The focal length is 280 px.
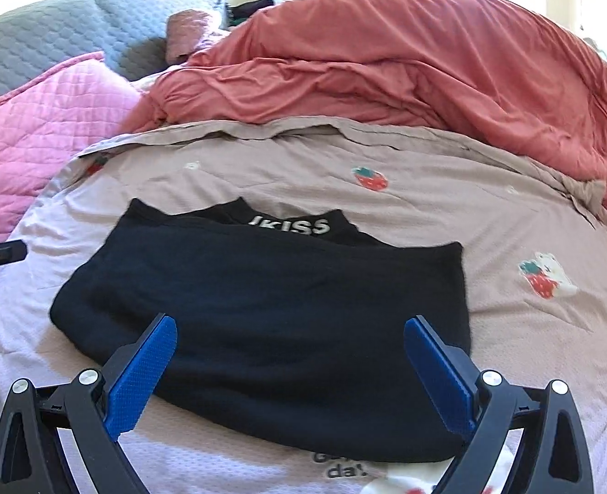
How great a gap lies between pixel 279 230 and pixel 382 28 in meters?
0.495

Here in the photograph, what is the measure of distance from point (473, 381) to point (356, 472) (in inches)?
5.97

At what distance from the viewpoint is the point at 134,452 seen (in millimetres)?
150

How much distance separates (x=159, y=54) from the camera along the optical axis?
2.905 ft

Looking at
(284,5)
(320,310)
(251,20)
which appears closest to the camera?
(320,310)

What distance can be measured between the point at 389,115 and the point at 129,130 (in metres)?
0.667

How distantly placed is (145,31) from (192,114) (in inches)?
29.18

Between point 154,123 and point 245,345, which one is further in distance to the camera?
point 154,123

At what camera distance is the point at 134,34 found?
73.6cm

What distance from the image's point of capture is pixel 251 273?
0.275 m

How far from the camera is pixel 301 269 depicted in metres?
0.285

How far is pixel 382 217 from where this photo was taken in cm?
36.1

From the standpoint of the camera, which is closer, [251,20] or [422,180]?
[422,180]

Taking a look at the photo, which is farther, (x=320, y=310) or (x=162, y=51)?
(x=162, y=51)

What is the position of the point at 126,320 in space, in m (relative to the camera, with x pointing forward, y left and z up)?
(0.228, 0.171, -0.073)

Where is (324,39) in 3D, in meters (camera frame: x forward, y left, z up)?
(0.497, -0.051, 0.455)

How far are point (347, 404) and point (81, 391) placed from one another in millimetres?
184

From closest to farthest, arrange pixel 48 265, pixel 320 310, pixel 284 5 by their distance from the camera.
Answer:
pixel 320 310 < pixel 48 265 < pixel 284 5

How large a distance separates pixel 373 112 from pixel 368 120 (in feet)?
0.077

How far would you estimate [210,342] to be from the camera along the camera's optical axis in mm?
213

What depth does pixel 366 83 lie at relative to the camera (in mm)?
511

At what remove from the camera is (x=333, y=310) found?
25.3 cm

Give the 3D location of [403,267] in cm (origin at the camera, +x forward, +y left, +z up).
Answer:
(27.8, -10.4, -2.1)
